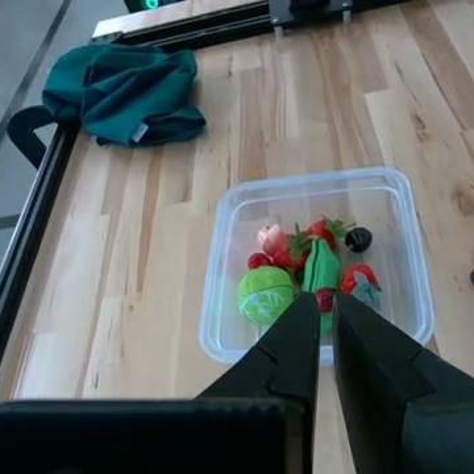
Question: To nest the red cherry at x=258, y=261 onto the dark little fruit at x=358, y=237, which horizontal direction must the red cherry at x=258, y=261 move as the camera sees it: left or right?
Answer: Right

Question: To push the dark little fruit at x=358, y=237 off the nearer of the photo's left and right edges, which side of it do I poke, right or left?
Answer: Left

